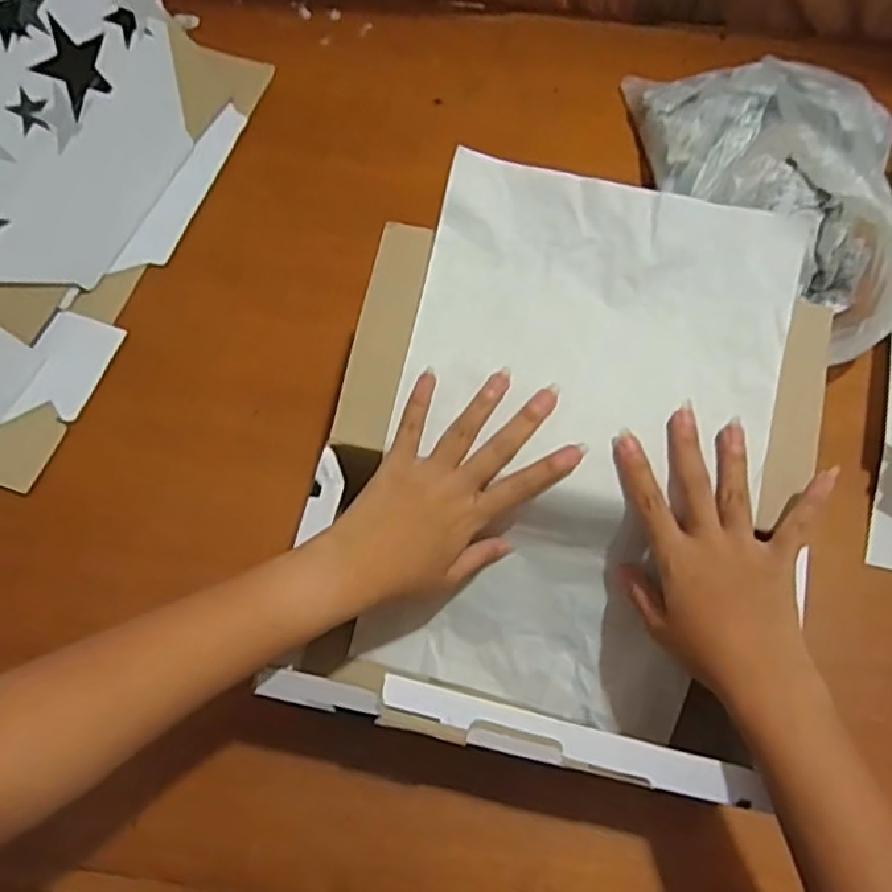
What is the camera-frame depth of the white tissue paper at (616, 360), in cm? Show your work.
Opposite edges: (639, 189), (520, 707)
Physical size across the view: about 31.8 cm
Apparent size = sqrt((639 - 520)^2 + (707 - 189)^2) = 531 px
Focal length: about 750 px
Depth = focal length * physical size / apparent size = 750 * 31.8 / 531 = 44.9 cm
